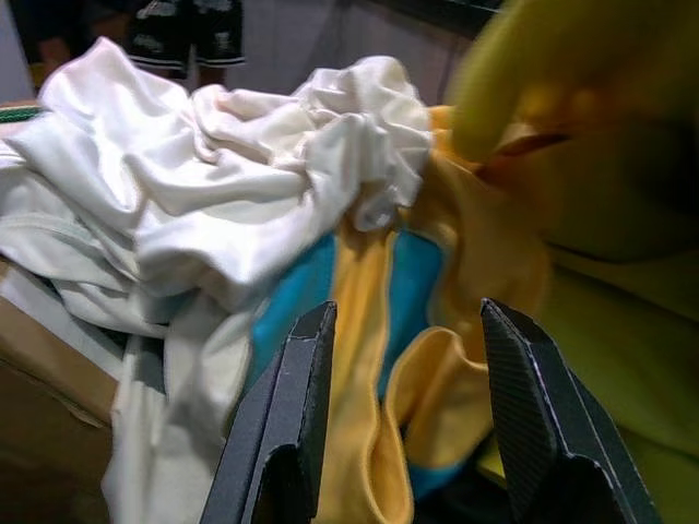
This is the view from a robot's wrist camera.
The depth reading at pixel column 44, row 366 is 15 centimeters.
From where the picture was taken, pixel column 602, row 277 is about 16 centimeters away.
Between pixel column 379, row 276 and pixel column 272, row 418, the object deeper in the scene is pixel column 379, row 276.
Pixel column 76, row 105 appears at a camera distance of 19 centimeters.
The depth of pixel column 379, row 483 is 12 centimeters.
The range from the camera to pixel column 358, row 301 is 16 centimeters.
